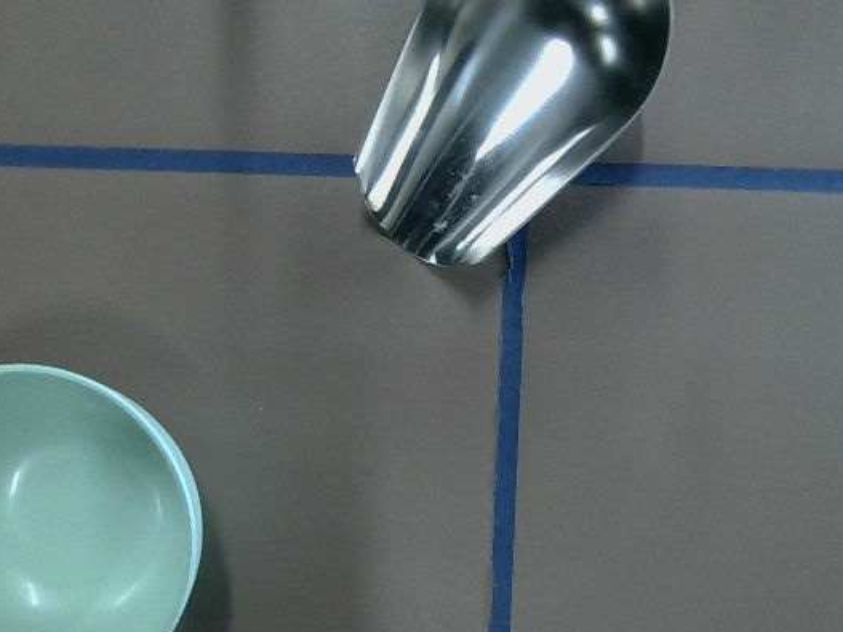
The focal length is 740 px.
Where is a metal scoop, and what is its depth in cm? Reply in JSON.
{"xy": [509, 92], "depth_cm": 31.1}
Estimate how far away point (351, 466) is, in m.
0.337
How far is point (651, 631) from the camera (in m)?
0.335
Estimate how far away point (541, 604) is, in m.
0.336
